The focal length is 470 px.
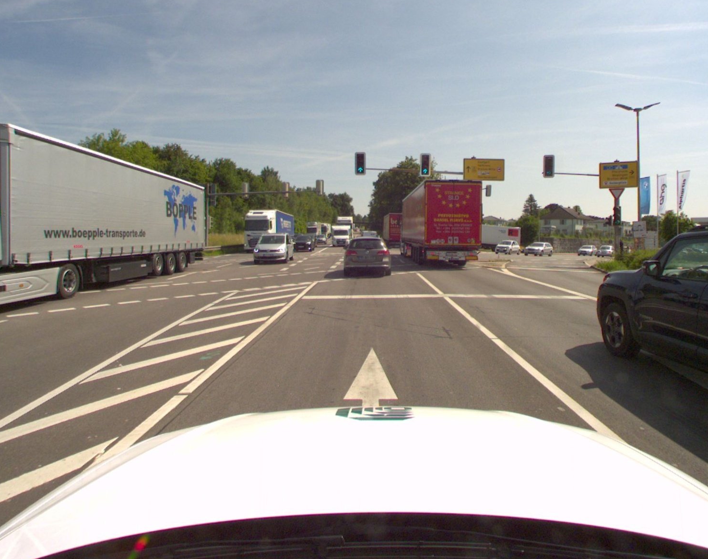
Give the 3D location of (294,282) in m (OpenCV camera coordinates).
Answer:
(-1.90, 0.06, 15.35)

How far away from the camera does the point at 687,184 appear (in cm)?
3968

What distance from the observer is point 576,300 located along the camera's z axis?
1090cm

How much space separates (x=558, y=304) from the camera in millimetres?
10142

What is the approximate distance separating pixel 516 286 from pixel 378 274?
537 centimetres

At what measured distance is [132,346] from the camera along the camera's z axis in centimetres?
685

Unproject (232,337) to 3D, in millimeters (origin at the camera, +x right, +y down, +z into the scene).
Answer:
(-1789, 831, 7079)

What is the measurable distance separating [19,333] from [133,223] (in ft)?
27.5

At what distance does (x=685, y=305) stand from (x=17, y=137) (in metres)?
12.7

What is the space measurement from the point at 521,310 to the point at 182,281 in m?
12.1

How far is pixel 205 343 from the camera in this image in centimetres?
678

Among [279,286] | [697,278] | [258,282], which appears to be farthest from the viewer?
[258,282]

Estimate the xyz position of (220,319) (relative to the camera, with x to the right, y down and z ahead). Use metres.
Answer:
(-2.46, 0.70, 8.83)

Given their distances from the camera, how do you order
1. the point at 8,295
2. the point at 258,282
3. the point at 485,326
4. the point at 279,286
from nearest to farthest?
the point at 485,326, the point at 8,295, the point at 279,286, the point at 258,282

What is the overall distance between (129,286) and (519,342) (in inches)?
512

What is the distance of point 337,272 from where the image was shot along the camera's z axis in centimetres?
1936

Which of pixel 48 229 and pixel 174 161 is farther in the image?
pixel 174 161

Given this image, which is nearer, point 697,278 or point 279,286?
point 697,278

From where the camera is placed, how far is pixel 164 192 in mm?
18320

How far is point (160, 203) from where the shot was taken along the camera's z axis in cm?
1812

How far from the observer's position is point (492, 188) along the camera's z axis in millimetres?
41123

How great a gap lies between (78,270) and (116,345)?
723cm

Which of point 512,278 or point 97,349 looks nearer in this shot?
point 97,349
